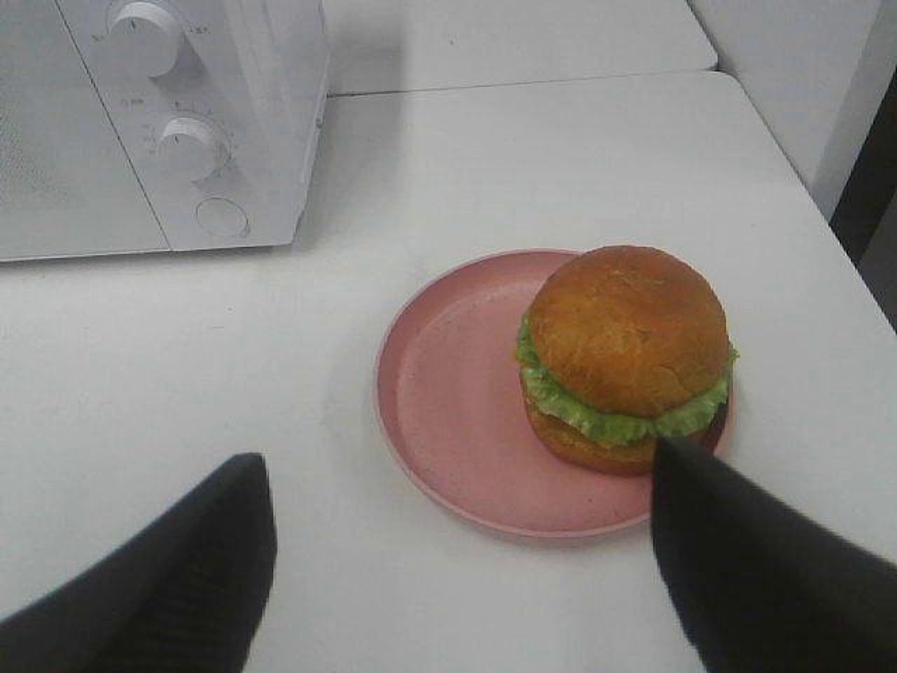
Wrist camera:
how far forward along the gripper's pointing direction is the round pink plate @ (449, 408) relative to the finger tips
In centimetres, please. Roughly is fine. Answer in JSON.
Answer: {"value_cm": 27}
Is the round golden-brown-bunned burger @ (627, 359) right of the gripper or left of it? Answer in JSON.
Answer: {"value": "right"}
After going 37 centimeters forward, am I still short of the round golden-brown-bunned burger @ (627, 359)? Answer in JSON.
Answer: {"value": false}
